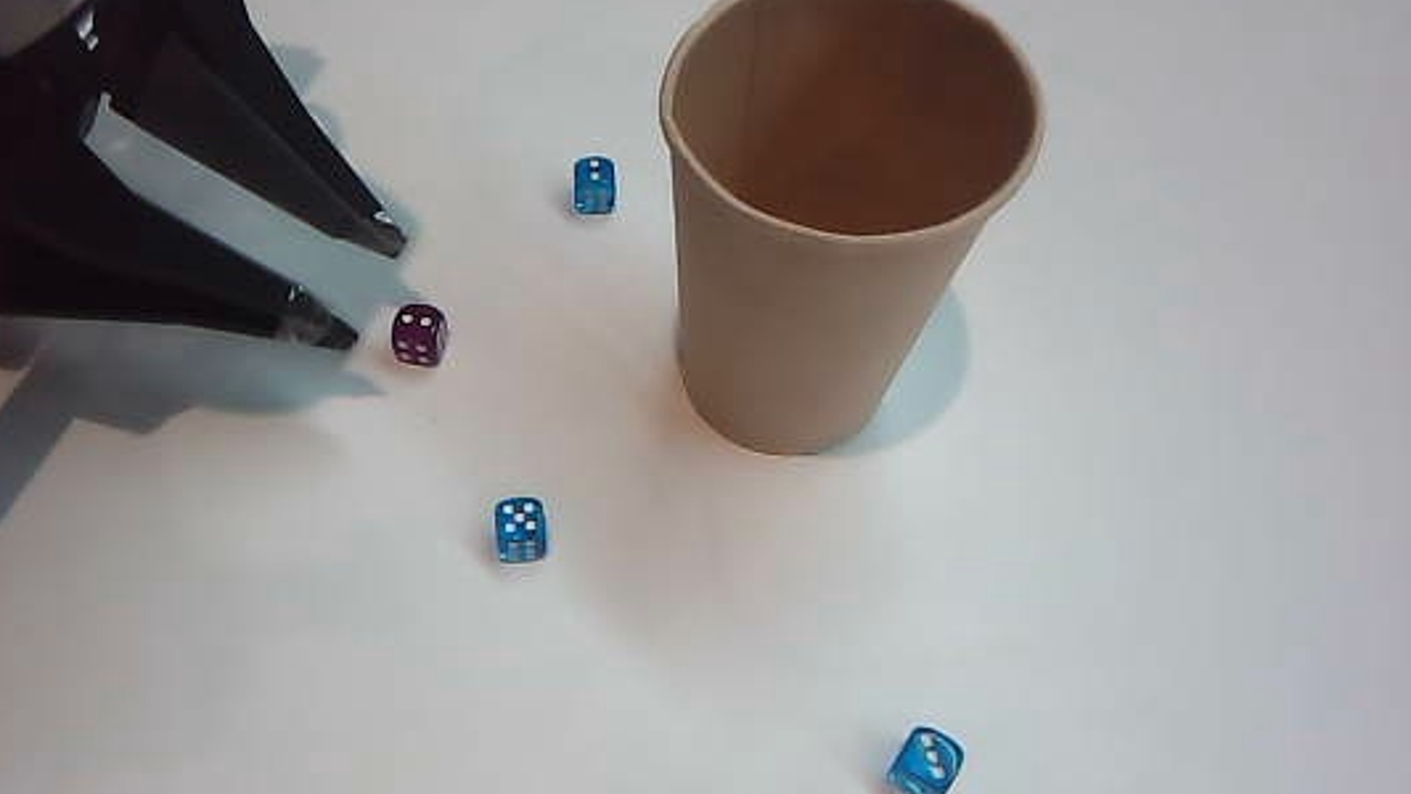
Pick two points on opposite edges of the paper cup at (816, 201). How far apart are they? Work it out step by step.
Physical size ≈ 6.7 cm
Opposite edges: (663, 102), (945, 284)
Size in the image = √((945 − 663)² + (284 − 102)²) = 336 px
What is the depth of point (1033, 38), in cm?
38.3
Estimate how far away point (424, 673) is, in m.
0.27
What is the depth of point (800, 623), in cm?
27.9
